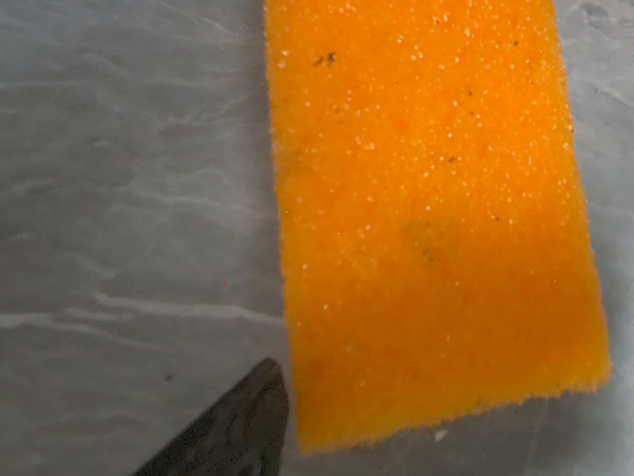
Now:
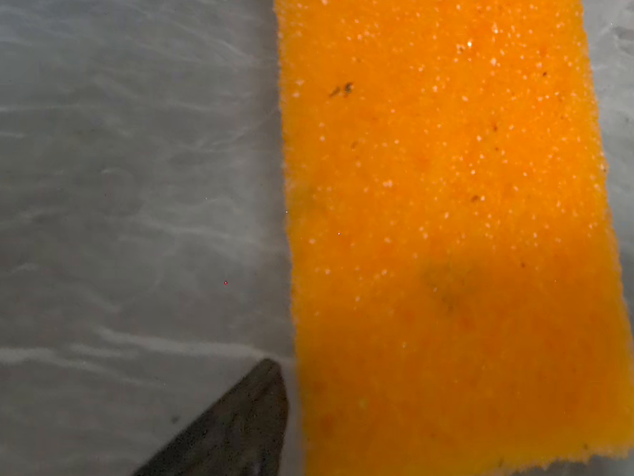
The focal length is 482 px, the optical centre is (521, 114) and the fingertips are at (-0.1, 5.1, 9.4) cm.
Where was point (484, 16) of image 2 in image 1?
out of view
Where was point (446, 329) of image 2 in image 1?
[427, 279]
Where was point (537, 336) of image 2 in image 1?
[511, 284]
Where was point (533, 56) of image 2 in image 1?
[505, 27]
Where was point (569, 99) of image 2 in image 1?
[539, 66]
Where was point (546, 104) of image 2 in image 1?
[517, 71]
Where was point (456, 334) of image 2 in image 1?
[436, 283]
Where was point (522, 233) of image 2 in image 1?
[497, 190]
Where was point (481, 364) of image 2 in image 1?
[460, 311]
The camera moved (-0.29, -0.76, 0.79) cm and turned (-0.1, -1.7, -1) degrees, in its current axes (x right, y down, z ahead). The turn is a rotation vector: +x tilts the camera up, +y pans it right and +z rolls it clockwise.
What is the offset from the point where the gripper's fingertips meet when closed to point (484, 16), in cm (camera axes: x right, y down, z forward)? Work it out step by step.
Match in image 1: out of view, so can't triangulate
Depth ≈ 10.8 cm
Right of the camera = (x - centre x) · depth / focal length = (484 - 521) · 10.8 / 482 = -0.8 cm
Down from the camera = (y - centre y) · depth / focal length = (16 - 114) · 10.8 / 482 = -2.2 cm
Offset = (right, down, depth) - fingertips = (-0.8, -2.2, 10.8) - (-0.1, 5.1, 9.4) = (-0.7, -7.3, 1.4) cm
Between the fingers? no
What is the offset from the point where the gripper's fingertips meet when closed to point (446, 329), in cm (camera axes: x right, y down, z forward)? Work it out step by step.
Match in image 1: (427, 279)
Lens distortion: small
With the camera's turn undone = (427, 279) rotated by (0.1, 1.7, 1) degrees = (439, 276)
Parallax in y = 276 - 329 = -53 px
Pixels from centre = 276 - 114 = 162 px
Depth = (focal length · move down - pixels from centre · move ahead) / parallax = (482 · (-0.76) - 162 · 0.79) / (-53) = (-366.32 - 127.98) / (-53) = -494.3 / (-53) = 9.3 cm
Right of the camera ≈ -1.4 cm
Down from the camera ≈ 3.9 cm
Offset = (right, down, depth) - fingertips = (-1.4, 3.9, 9.3) - (-0.1, 5.1, 9.4) = (-1.3, -1.2, -0.1) cm
Between the fingers? maybe
